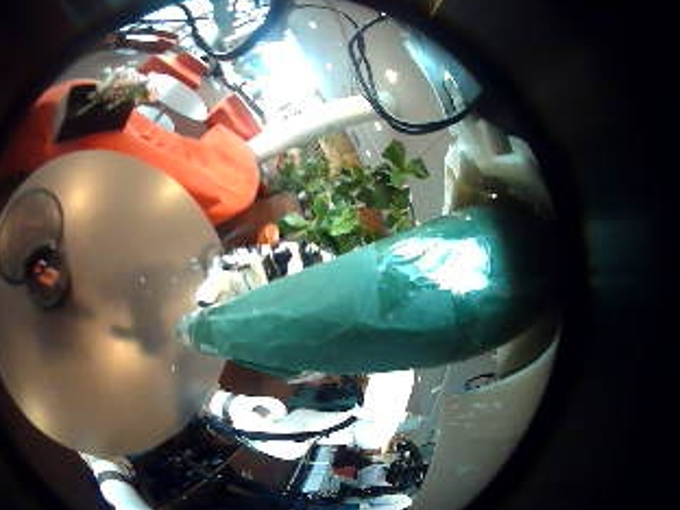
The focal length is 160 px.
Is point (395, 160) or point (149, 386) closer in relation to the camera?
point (149, 386)

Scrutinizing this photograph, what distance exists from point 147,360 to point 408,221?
199.3 cm

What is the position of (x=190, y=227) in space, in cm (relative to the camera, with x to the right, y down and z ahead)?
(-51.9, -12.8, 42.7)

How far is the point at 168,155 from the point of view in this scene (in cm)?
46.4

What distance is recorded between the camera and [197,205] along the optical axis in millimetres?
487

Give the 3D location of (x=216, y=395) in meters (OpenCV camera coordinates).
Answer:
(-0.357, 0.461, 0.296)

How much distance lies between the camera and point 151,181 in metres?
0.282

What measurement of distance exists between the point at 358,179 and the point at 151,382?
2.316 metres

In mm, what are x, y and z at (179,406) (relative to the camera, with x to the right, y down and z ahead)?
(-382, 408, 162)

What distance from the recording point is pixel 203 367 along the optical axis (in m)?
0.300

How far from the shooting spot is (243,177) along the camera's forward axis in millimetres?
1684

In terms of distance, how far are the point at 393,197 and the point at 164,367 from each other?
1768 millimetres

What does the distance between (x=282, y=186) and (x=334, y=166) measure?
352.2 cm

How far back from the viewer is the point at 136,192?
221 mm

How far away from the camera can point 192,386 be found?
0.233 metres

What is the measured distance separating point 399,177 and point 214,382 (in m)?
1.678

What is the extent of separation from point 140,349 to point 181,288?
0.227m

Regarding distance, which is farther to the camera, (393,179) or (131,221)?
(393,179)

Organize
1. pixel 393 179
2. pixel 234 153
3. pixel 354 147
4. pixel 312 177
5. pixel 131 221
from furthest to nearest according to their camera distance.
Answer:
pixel 354 147, pixel 312 177, pixel 234 153, pixel 393 179, pixel 131 221

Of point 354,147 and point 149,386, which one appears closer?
point 149,386

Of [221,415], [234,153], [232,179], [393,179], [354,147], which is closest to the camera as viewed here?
[221,415]

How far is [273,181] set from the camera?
10.384 feet

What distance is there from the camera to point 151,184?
28.2cm
